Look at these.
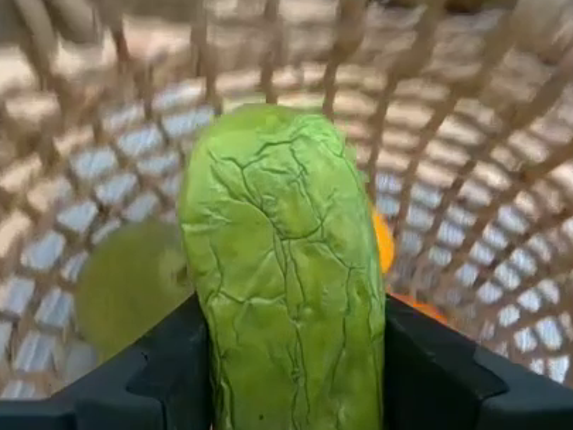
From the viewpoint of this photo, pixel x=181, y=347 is 7.2 centimetres away.
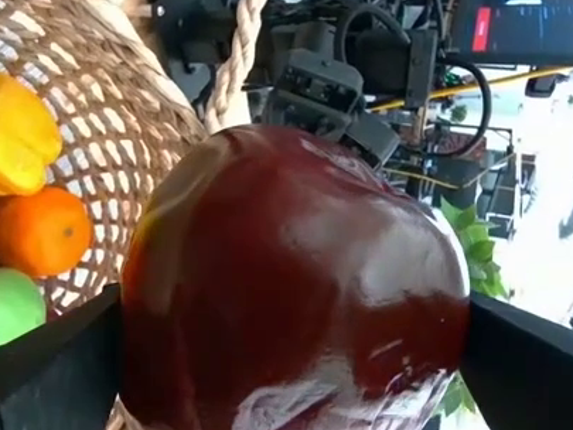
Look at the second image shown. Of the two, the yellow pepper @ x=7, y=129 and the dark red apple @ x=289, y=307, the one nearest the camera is the dark red apple.
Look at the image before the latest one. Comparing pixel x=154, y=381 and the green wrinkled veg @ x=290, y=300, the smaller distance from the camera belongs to pixel x=154, y=381.
